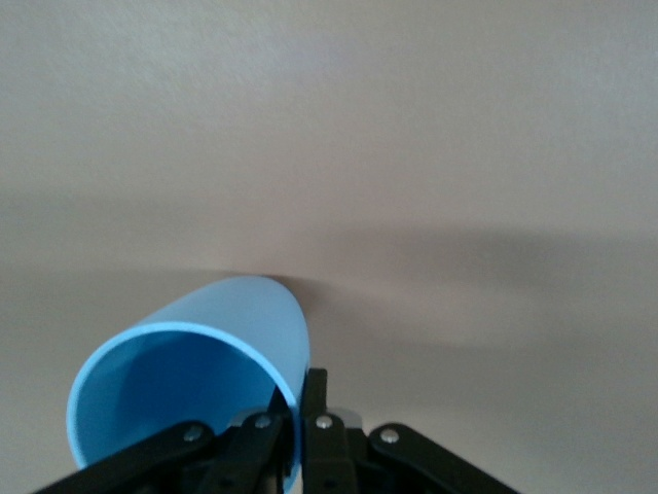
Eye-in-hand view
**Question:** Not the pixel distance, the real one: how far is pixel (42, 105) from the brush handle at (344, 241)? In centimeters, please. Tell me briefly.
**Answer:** I can't see the brush handle here.

**Question:** Can you tell if the cup at (199, 359) is more than 30 centimetres away from the camera?
**Answer:** nope

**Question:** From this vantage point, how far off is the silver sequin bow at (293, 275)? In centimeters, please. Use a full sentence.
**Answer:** I can't tell, because I don't see any silver sequin bow.

**Question:** distance camera pixel (403, 269)
In centimeters, please. Tell me briefly.
**Answer:** Looks like 22.3 centimetres.

**Question:** Which is closer to the camera if you compare pixel (125, 55) and pixel (115, 318)? Tell me briefly.
**Answer:** Pixel (125, 55).

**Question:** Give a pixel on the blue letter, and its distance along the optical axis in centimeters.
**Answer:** There isn't a blue letter in this view.

